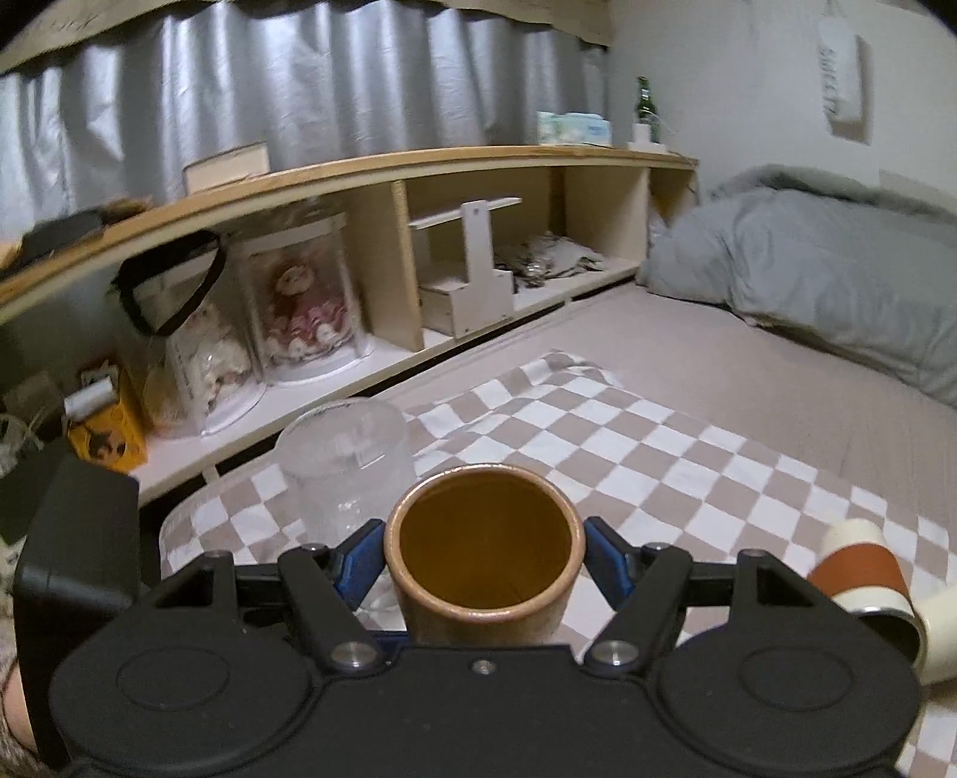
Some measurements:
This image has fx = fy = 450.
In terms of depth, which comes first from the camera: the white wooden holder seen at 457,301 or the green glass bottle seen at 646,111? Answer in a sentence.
Looking at the white wooden holder seen at 457,301 and the green glass bottle seen at 646,111, what sits nearer the lens is the white wooden holder.
